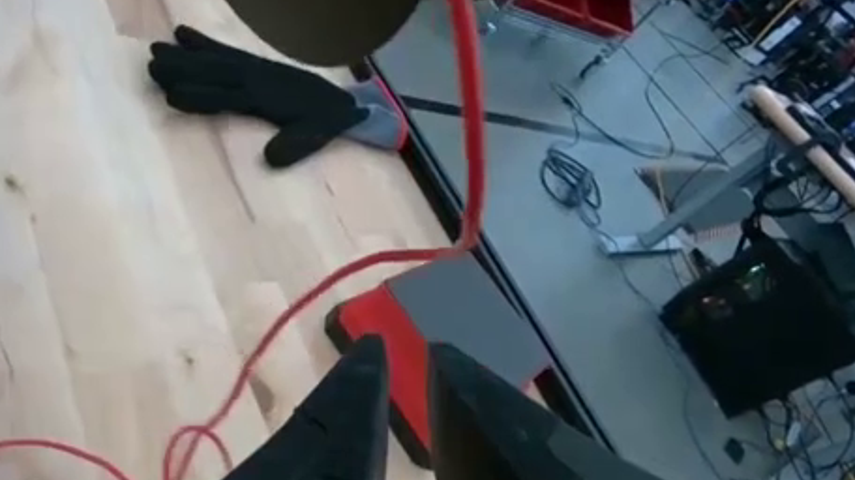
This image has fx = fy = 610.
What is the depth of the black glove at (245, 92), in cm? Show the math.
Actual size ~ 14.4 cm
Endpoints: (159, 43), (329, 140)
Size in pixels = sqrt((329 - 159)**2 + (140 - 43)**2) = 196 px
Distance = focal length * actual size / size in pixels = 610 * 14.4 / 196 = 44.8 cm
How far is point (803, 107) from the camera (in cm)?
201.3
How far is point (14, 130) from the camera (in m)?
0.343
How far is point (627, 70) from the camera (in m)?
3.982
